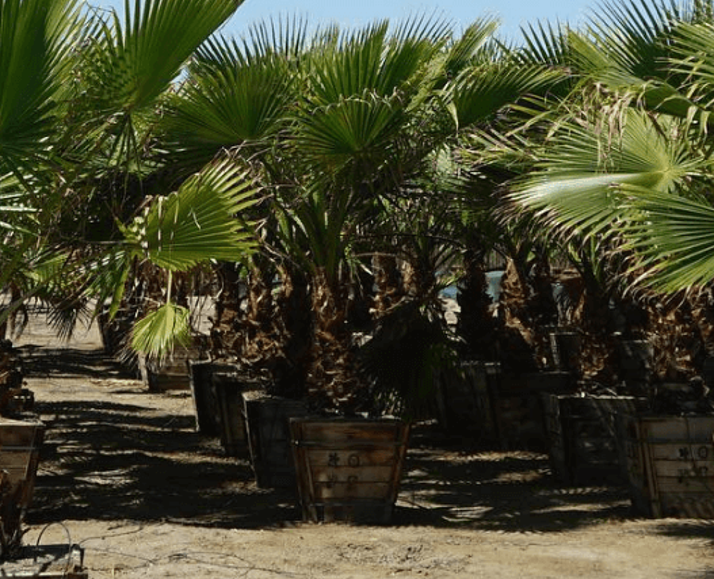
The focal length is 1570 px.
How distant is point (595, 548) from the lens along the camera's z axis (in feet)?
28.8

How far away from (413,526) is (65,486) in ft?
9.86

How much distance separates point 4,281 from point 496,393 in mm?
7935

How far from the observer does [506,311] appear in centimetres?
1362

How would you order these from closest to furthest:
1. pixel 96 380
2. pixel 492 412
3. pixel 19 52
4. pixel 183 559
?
pixel 19 52 < pixel 183 559 < pixel 492 412 < pixel 96 380

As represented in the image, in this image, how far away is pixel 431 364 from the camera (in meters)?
10.8

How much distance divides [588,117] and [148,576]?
3.28 m

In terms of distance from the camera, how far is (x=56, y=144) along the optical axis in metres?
5.55

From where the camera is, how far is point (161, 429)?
1513 cm

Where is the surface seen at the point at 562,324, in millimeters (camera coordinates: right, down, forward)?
(2285, 391, 17336)

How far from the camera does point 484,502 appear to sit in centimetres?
1052

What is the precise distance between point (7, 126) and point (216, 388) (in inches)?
328

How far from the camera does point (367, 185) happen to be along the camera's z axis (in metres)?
9.58

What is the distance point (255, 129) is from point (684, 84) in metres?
2.48

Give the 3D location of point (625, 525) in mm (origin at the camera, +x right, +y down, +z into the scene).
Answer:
(1637, 1440, 9505)

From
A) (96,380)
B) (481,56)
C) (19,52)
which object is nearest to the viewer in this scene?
(19,52)

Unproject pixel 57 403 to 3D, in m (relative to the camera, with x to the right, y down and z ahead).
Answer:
(-3.29, 1.25, 17.41)

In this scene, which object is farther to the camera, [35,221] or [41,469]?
[41,469]

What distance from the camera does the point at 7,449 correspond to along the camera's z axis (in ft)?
32.7

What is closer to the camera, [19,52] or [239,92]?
[19,52]

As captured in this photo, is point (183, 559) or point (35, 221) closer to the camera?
point (35, 221)

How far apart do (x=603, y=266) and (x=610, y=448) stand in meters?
1.32

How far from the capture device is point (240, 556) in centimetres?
844
